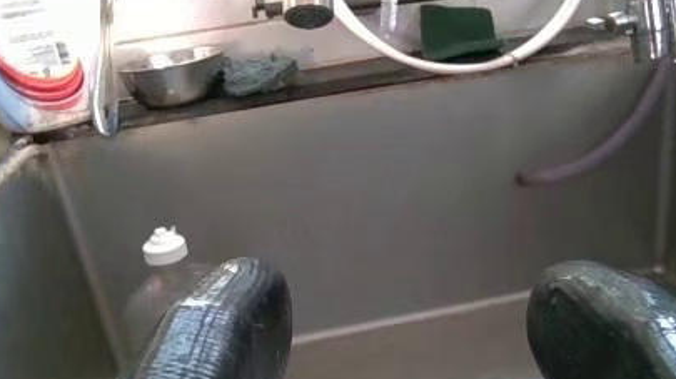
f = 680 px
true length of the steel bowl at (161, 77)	2.8 inches.
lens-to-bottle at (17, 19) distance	18.4 inches.
